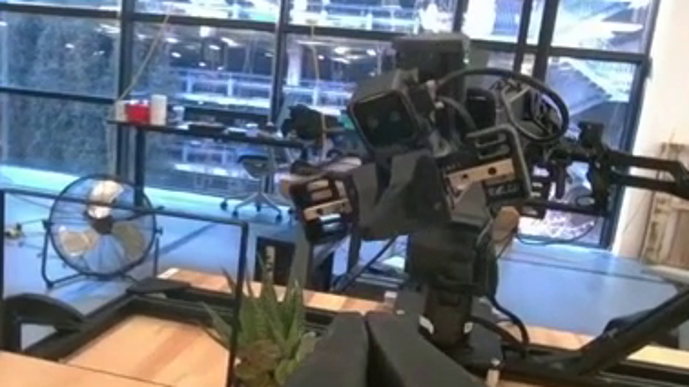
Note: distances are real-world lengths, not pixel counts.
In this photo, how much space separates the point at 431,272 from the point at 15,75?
5149mm

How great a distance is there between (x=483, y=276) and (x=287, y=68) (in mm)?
4095

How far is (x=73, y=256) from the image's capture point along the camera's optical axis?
9.786 feet

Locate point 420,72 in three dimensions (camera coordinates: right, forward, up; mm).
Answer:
(61, 489, 97)

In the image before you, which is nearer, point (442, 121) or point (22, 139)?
point (442, 121)

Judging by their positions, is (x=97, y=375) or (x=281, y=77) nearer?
(x=97, y=375)

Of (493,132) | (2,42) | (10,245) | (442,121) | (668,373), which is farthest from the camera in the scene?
(2,42)

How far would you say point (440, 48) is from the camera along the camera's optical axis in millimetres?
489

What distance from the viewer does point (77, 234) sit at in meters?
3.00

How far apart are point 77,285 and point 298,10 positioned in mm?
2578

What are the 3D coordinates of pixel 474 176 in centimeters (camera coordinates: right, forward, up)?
(9.4, 43.3, 1.2)

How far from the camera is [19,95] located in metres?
4.81

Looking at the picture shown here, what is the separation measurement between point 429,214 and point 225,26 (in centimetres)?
443.7

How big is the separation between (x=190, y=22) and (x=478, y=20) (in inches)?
84.99

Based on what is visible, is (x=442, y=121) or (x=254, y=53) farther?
(x=254, y=53)

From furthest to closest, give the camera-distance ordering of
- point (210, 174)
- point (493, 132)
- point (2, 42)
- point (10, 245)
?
point (2, 42), point (210, 174), point (10, 245), point (493, 132)

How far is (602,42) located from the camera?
14.088ft

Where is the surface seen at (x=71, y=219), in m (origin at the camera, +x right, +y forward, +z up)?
(-1.421, 3.005, -0.137)

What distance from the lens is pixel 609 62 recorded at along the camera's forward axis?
4.33m

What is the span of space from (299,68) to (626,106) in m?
2.38

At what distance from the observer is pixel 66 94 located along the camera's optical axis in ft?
15.66

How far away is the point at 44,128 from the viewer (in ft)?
15.77

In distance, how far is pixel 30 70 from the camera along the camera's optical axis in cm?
479.5
